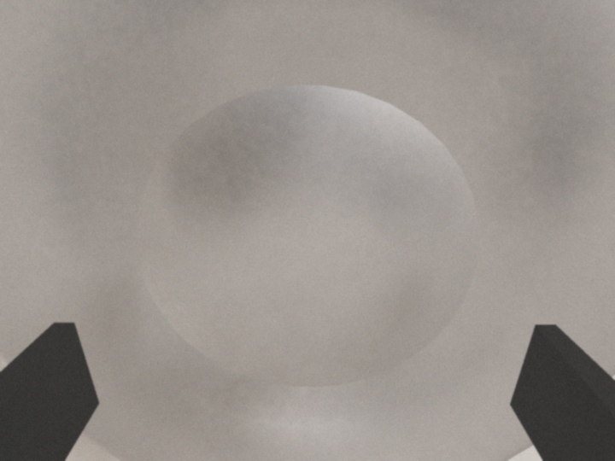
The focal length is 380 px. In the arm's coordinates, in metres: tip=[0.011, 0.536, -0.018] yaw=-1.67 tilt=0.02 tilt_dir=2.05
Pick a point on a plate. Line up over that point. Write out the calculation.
Plate: at (307, 215)
Spot straight below the gripper: (308, 256)
Error right in the picture ~ 0.000 m
Error up in the picture ~ 0.015 m
Picture right, in the arm's axes = (cos(yaw), sin(yaw)) = (cos(-1.67), sin(-1.67)) = (-0.099, -0.995)
Picture up, in the arm's axes = (-sin(yaw), cos(yaw)) = (0.995, -0.099)
Move = error right * picture right + error up * picture up = 0.000 * (-0.099, -0.995) + 0.015 * (0.995, -0.099) = (0.015, -0.001) m
New position = tip + move = (0.011, 0.536) + (0.015, -0.001) = (0.026, 0.535) m
Length of the move = sqrt(0.015**2 + (-0.001)**2) = 0.015 m
Already lined up (within 0.02 m)? 0.015 < 0.02, so yes
